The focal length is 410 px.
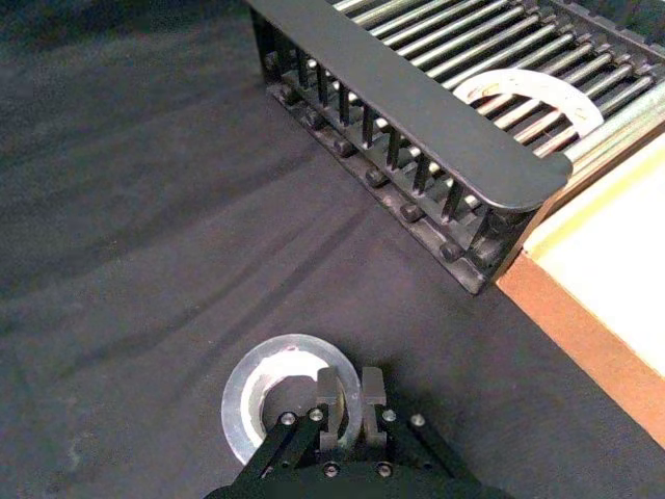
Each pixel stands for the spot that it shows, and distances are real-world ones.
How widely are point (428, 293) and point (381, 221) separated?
51 mm

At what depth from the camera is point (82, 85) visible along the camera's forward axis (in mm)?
319

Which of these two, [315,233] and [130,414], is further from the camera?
[315,233]

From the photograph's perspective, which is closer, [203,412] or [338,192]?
[203,412]

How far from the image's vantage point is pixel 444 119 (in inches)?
6.15

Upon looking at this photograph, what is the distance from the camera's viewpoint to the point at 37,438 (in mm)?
189

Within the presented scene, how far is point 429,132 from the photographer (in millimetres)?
153

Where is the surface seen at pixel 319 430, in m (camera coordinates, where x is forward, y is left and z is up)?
(0.150, 0.006, -0.064)

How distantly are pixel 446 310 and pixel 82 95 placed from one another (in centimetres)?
31.2

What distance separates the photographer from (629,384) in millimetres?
175

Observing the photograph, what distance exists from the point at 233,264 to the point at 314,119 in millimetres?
110

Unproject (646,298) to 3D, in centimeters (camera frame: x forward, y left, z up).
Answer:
(20.6, -15.9, -2.2)

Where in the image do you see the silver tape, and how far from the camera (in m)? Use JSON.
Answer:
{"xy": [278, 390], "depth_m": 0.188}

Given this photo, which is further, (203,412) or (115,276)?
(115,276)

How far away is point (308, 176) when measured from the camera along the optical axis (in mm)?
259

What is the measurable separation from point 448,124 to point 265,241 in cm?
12.4

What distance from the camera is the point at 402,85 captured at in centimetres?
16.7

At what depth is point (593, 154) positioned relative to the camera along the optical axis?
16.3cm
